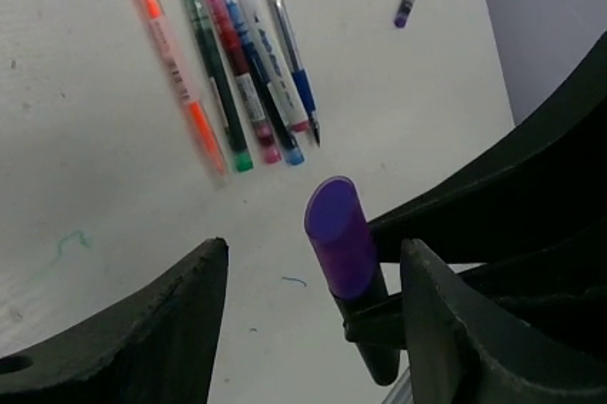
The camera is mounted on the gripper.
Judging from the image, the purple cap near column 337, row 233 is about 3.9 centimeters long.
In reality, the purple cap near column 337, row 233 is 1.9 centimeters wide.
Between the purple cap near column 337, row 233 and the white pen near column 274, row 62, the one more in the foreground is the purple cap.
